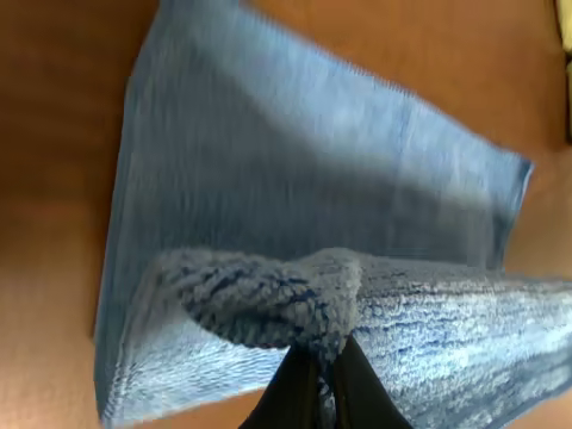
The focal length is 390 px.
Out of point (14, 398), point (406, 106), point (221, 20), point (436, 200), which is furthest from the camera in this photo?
point (436, 200)

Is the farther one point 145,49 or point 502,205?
point 502,205

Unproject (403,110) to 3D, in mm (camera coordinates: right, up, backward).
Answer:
(71, 63, -229)

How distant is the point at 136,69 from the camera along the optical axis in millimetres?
142

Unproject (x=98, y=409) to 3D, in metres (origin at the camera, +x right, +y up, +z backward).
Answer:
(-0.066, -0.069, -0.142)

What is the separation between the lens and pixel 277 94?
6.96 inches

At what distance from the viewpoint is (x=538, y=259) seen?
376mm

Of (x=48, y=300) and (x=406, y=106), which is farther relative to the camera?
(x=406, y=106)

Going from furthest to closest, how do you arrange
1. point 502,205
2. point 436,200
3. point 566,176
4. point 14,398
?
point 566,176
point 502,205
point 436,200
point 14,398

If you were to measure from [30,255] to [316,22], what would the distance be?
0.155 metres

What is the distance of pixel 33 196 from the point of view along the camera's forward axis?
0.129m

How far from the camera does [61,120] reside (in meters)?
0.131

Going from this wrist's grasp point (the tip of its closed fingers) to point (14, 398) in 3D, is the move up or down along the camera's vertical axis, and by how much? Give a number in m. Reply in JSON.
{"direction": "down", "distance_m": 0.025}

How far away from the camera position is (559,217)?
40.4 cm

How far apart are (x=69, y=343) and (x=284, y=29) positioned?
0.502 ft

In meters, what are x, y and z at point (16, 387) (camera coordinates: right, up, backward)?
(-0.086, -0.055, -0.130)

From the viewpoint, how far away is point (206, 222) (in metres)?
0.162

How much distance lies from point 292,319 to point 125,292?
0.276 feet

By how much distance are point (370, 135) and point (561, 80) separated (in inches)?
11.97

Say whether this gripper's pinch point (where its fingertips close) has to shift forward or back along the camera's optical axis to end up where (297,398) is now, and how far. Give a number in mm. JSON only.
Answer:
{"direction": "back", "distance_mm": 31}

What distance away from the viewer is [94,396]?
0.471 feet

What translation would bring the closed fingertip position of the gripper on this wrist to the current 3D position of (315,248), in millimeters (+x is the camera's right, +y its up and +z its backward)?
(8, 17, -101)

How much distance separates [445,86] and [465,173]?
0.065m

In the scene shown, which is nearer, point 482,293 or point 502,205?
point 482,293

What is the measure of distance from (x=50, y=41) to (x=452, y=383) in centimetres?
19.7

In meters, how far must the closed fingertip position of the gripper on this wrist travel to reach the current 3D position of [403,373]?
0.061

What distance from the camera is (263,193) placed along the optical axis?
0.176 metres
